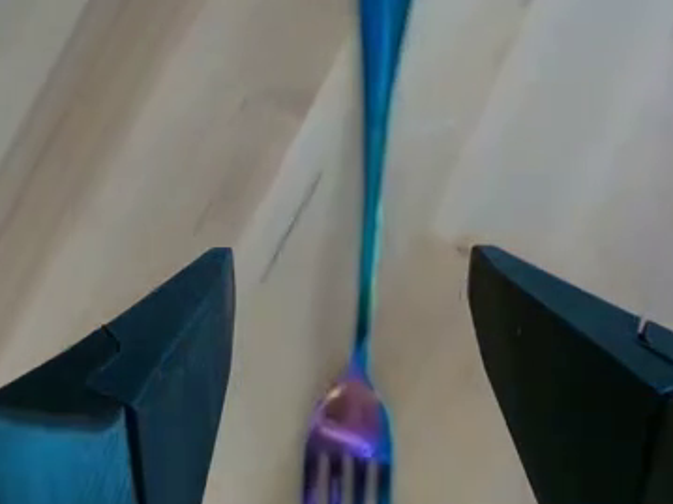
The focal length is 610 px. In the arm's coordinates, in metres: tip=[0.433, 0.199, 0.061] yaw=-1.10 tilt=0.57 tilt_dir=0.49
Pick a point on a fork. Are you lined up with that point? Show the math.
Fork: pixel (372, 145)
Going straight down, the gripper lands at: (348, 286)
Offset right in the image ≈ 0.007 m
Offset up in the image ≈ 0.040 m
Image right, in the arm's axes = (cos(yaw), sin(yaw)) = (cos(-1.10), sin(-1.10)) = (0.454, -0.891)
Image up, in the arm's axes = (-sin(yaw), cos(yaw)) = (0.891, 0.454)
Move = offset right * image right + offset up * image up = 0.007 * (0.454, -0.891) + 0.040 * (0.891, 0.454) = (0.039, 0.012) m
Target = tip + move = (0.433, 0.199) + (0.039, 0.012) = (0.472, 0.211) m
Distance to move = sqrt(0.039^2 + 0.012^2) = 0.041 m
Lined up (within 0.02 m)? 0.041 >= 0.02, so no
